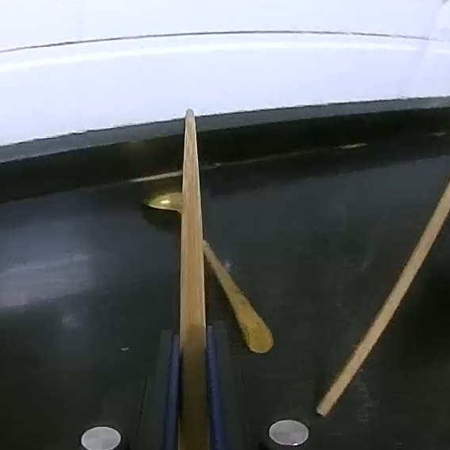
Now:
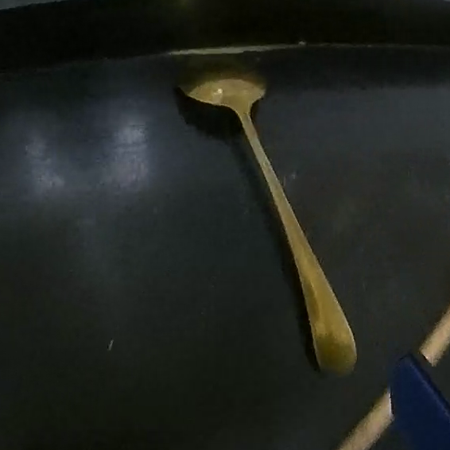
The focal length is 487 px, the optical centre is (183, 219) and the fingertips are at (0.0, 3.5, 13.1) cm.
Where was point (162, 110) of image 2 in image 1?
[132, 217]
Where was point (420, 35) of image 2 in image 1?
[301, 144]
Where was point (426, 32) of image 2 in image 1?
[305, 141]
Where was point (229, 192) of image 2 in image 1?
[180, 261]
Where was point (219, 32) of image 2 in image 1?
[162, 164]
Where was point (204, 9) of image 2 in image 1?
[152, 150]
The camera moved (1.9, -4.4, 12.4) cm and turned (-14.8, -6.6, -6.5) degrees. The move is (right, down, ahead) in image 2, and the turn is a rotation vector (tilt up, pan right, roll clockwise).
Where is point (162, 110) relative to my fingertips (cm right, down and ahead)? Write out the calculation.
Same point in image 1: (132, 217)
Lens distortion: small
With the camera's turn undone = (132, 217) rotated by (14.8, 6.6, 6.5) degrees = (196, 86)
Disparity in x = 196 − 162 = 34 px
Pixels from centre = 196 − 183 = 13 px
Depth = (focal length × move right − pixels from centre × move ahead) / disparity = (487 × 1.9 − 13 × 12.4) / 34 = (925.3 − 161.2) / 34 = 764.1 / 34 = 22.5 cm
Right of the camera = (x − centre x) × depth / focal length = (162 − 183) × 22.5 / 487 = -1.0 cm
Down from the camera = (y − centre y) × depth / focal length = (110 − 219) × 22.5 / 487 = -5.0 cm
From the fingertips = (right, down, depth) − fingertips = (-1.0, -5.0, 22.5) − (0.0, 3.5, 13.1) = (-1.0, -8.5, 9.4) cm
Between the fingers? no
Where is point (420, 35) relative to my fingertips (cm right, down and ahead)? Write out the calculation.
Same point in image 1: (301, 144)
Lens distortion: too large to triangulate
Estimated depth ≈ 25.8 cm
Right of the camera ≈ 14.5 cm
Down from the camera ≈ -11.3 cm
From the fingertips = (right, down, depth) − fingertips = (14.5, -11.3, 25.8) − (0.0, 3.5, 13.1) = (14.5, -14.8, 12.7) cm
Between the fingers? no
